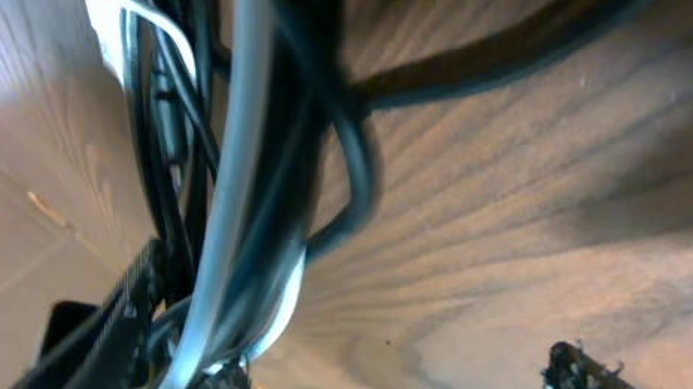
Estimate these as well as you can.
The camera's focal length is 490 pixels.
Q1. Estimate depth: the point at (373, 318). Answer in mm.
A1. 214mm

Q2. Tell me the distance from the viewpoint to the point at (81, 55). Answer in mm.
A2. 209mm

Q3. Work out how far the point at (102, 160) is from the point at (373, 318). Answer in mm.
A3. 211mm

